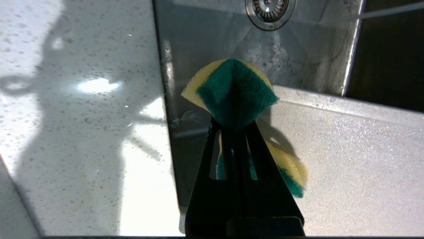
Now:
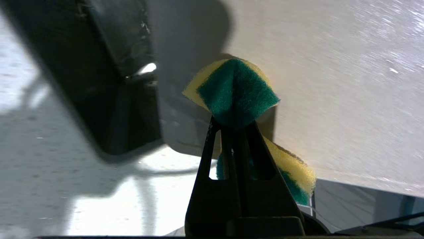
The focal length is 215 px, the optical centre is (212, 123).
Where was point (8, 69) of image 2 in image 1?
[158, 157]
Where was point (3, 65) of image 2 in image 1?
[157, 155]
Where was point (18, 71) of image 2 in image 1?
[162, 158]
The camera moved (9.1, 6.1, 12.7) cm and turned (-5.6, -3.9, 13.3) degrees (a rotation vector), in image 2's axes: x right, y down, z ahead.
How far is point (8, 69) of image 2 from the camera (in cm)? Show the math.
Match in image 1: (158, 157)
Lens distortion: small
Corrected for the turn = (158, 157) rotated by (5.6, 3.9, -13.3) degrees = (180, 145)
Shift in x = 180 - 8 = 172 px
Pixels from centre = 180 - 212 = -32 px
Depth = (focal length · move right - pixels from centre · move ahead) / shift = (215 · 9.1 - (-32) · 12.7) / 172 = (1956.5 - (-406.4)) / 172 = 2362.9 / 172 = 13.7 cm
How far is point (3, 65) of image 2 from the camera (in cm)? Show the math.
Match in image 1: (157, 155)
Lens distortion: small
Corrected for the turn = (157, 155) rotated by (5.6, 3.9, -13.3) degrees = (179, 143)
Shift in x = 179 - 3 = 176 px
Pixels from centre = 179 - 212 = -33 px
Depth = (focal length · move right - pixels from centre · move ahead) / shift = (215 · 9.1 - (-33) · 12.7) / 176 = (1956.5 - (-419.1)) / 176 = 2375.6 / 176 = 13.5 cm
